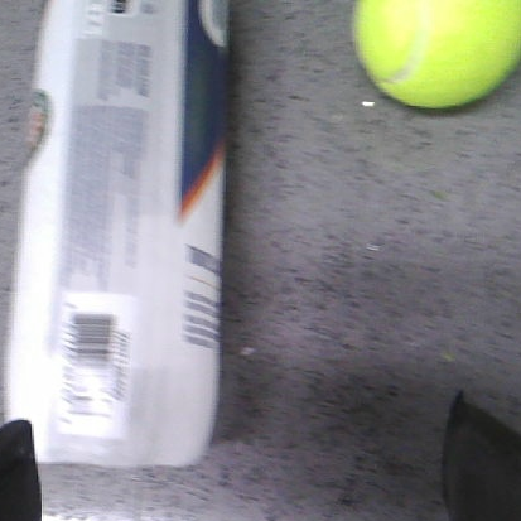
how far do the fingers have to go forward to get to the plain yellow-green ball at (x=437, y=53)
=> 15.5 cm
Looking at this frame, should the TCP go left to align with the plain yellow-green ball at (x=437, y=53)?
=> No
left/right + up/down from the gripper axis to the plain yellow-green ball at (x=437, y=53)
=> 7.4 cm right / 7.1 cm up
